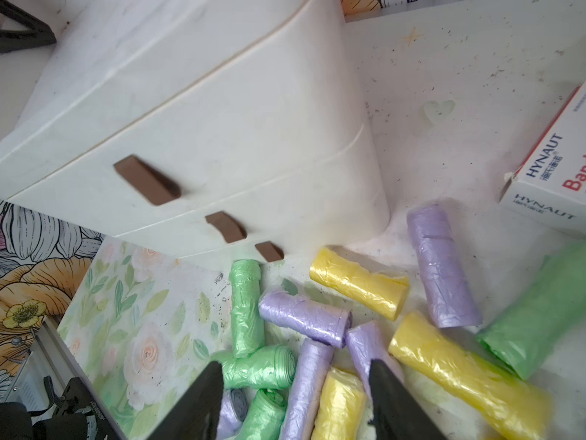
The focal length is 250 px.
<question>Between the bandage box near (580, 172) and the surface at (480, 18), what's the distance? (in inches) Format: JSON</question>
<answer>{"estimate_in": 9.9}</answer>
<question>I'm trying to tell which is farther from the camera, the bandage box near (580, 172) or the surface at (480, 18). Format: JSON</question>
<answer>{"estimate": "surface at (480, 18)"}</answer>
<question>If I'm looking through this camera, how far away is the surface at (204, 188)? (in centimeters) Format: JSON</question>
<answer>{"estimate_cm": 18.2}</answer>
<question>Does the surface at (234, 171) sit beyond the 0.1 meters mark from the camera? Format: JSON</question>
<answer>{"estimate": true}</answer>
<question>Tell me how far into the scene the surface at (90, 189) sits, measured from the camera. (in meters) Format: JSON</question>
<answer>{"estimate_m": 0.181}</answer>
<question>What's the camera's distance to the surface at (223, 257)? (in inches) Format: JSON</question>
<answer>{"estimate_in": 12.3}</answer>
